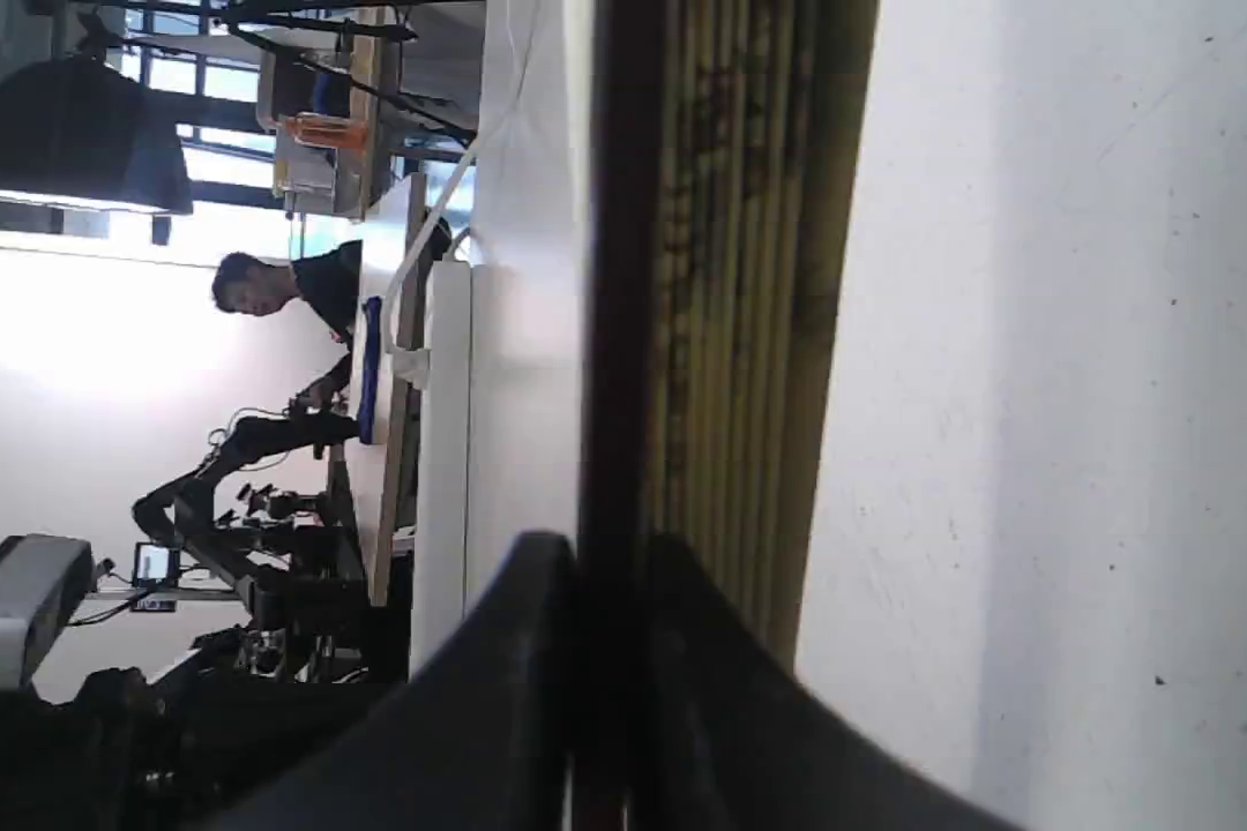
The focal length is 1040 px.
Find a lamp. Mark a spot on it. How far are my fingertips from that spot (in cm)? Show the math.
Where the fingertips would meet: at (603, 611), depth ≈ 12.1 cm
Lamp: at (74, 146), depth ≈ 372.2 cm
Forward = object depth - fingertip depth = 372.2 - 12.1 = 360.1 cm
Right of the fingertips ≈ -187.0 cm
Down from the fingertips ≈ -77.7 cm
Distance = √(forward² + right² + down²) = √(360.1² + (-187.0)² + (-77.7)²) = 413.1 cm
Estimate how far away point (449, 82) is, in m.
3.13
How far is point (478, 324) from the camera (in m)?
0.87
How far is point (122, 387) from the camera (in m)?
3.85
